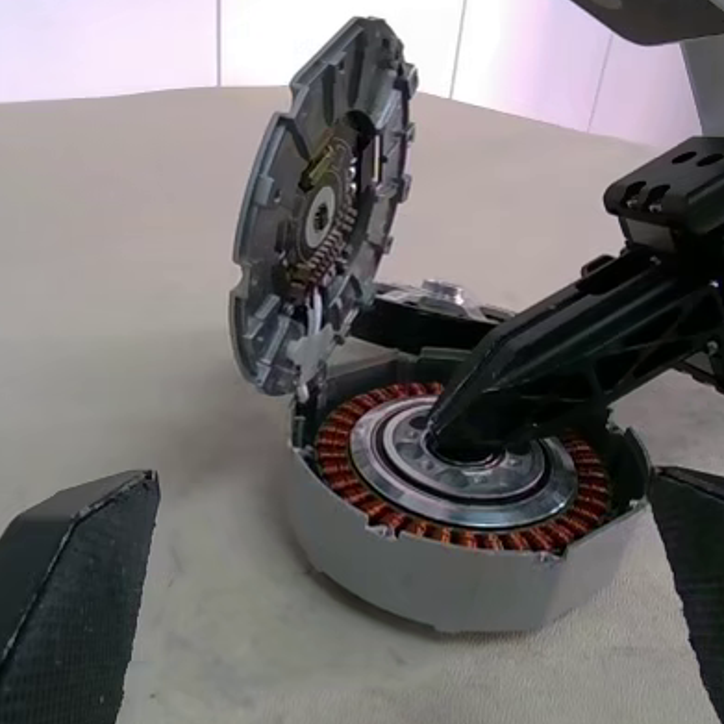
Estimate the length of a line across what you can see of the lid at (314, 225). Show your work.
Physical size: about 7.4 cm
Edge pixels: (261, 391), (382, 21)
Size in pixels = sqrt((382 - 261)^2 + (391 - 21)^2) = 389 px
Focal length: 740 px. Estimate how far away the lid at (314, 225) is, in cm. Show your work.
Distance from the camera = focal length * physical size / size in pixels = 740 * 7.4 / 389 = 14.1 cm
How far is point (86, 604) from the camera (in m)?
0.075
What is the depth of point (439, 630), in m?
0.153
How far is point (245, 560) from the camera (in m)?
0.166
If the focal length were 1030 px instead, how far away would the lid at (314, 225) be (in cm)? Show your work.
Distance from the camera = focal length * physical size / size in pixels = 1030 * 7.4 / 389 = 19.6 cm
